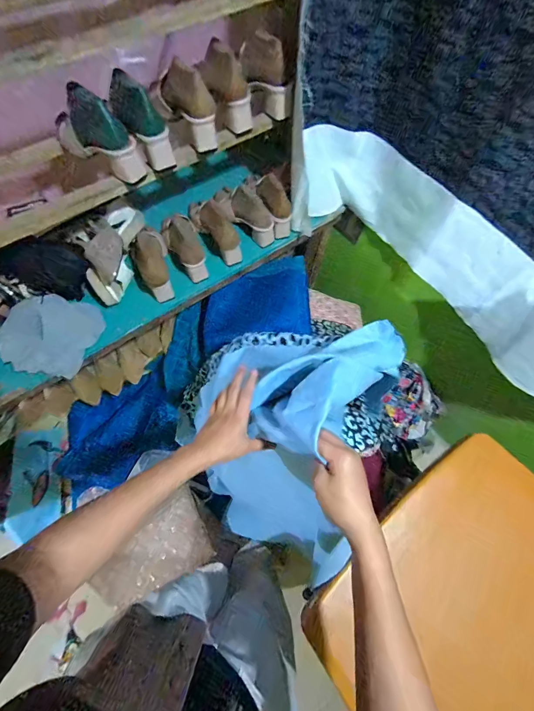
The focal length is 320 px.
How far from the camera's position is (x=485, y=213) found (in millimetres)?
649

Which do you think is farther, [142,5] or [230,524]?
[230,524]

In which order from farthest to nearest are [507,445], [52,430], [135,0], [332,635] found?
[52,430] → [507,445] → [135,0] → [332,635]

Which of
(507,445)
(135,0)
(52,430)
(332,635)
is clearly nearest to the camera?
(332,635)

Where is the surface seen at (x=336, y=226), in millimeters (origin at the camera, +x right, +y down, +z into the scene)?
(226, -422, 1053)

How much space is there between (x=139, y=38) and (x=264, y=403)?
0.821m

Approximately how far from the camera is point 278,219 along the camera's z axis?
0.838m

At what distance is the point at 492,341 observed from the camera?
0.759 metres

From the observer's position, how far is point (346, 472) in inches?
13.49

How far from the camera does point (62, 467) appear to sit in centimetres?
120.0

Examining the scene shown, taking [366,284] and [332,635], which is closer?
[332,635]

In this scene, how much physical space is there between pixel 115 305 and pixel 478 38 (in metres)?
0.852

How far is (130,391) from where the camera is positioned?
1.206 m

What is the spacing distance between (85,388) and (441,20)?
130.6 cm

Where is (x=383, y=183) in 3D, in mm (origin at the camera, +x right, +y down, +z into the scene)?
(304, -448, 841)

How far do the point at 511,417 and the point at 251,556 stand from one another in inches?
36.44

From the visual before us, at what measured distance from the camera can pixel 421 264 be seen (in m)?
0.843

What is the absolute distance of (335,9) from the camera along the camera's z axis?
58.5cm

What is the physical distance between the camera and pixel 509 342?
721 mm

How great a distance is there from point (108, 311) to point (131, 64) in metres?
0.549

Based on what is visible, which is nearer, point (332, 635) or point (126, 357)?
point (332, 635)

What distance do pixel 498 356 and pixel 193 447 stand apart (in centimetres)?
72.8

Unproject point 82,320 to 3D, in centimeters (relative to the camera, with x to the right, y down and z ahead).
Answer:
(-42.4, -8.1, 74.3)
